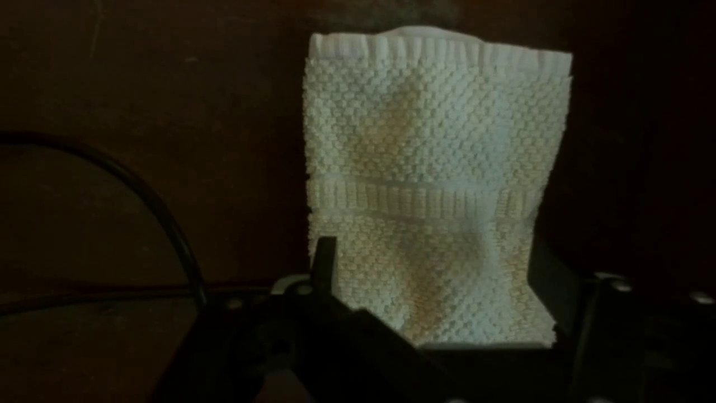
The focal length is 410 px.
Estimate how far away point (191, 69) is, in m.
0.18
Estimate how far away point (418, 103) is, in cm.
17.2
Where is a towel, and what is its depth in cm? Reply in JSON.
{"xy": [425, 129], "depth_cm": 17.4}
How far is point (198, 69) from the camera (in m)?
0.19
